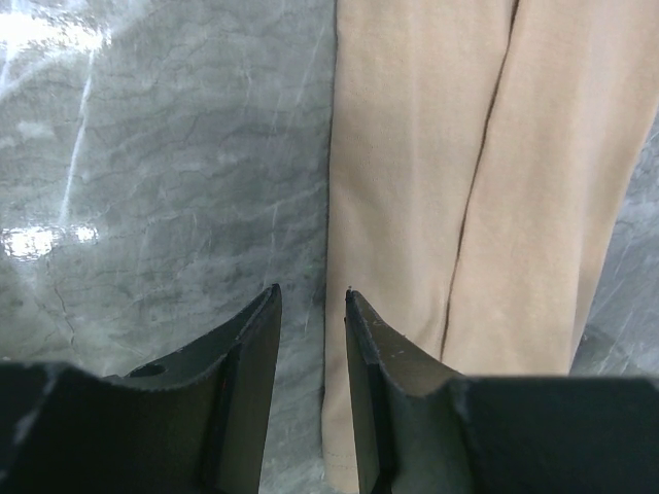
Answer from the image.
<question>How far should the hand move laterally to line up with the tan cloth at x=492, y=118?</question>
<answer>3.4 inches to the right</answer>
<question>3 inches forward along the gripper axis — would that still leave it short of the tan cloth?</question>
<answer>yes</answer>
